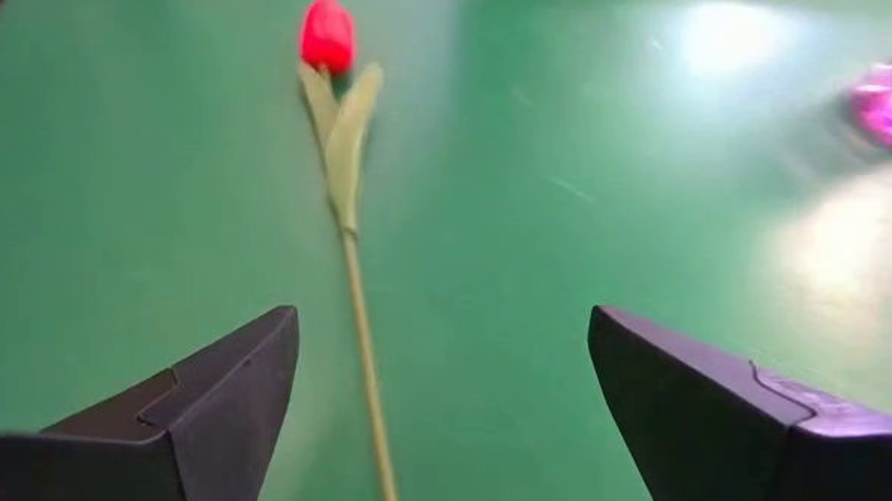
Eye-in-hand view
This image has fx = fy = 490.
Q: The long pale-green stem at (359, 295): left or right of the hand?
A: Left
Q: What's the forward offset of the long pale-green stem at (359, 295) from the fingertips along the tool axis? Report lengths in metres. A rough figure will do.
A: About 0.12m
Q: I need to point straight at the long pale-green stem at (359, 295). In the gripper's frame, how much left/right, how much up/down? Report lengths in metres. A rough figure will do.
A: 0.04m to the left / 0.05m down
